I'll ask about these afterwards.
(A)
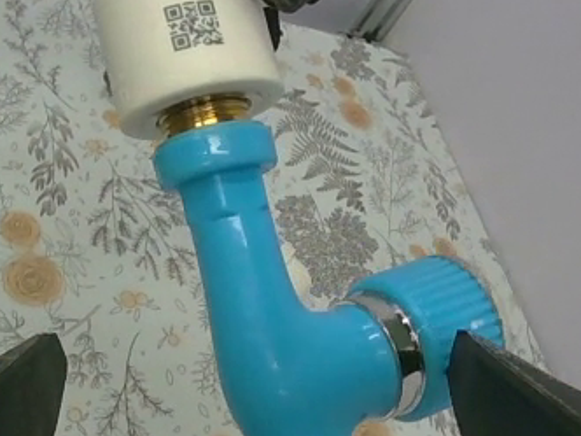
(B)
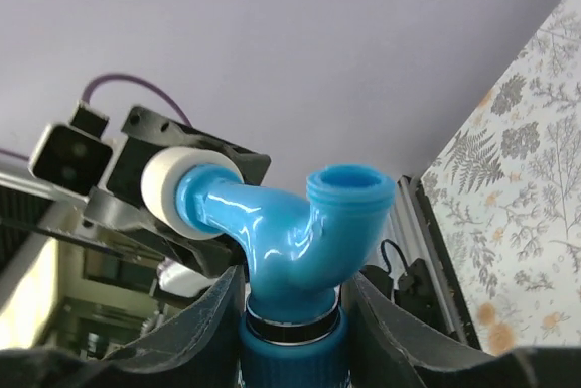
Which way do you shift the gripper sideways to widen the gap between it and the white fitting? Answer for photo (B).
Right.
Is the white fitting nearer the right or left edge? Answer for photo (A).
Left.
